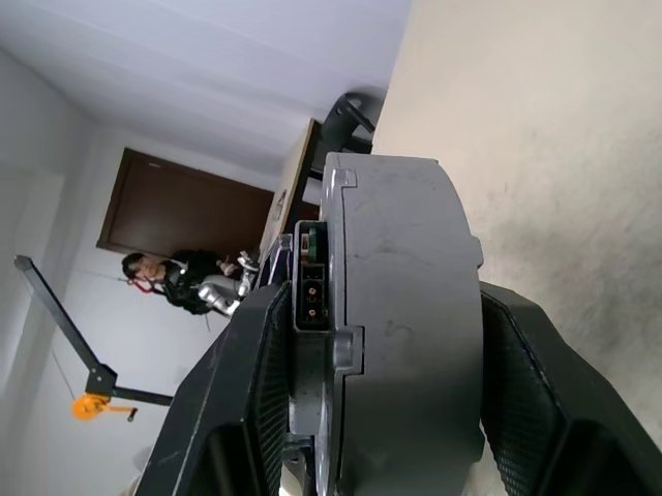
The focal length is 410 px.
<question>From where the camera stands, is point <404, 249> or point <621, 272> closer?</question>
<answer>Point <404, 249></answer>
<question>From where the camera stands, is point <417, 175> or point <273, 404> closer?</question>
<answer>Point <273, 404></answer>
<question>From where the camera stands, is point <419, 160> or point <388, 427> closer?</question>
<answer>Point <388, 427></answer>
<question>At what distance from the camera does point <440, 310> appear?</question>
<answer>7.3 cm</answer>
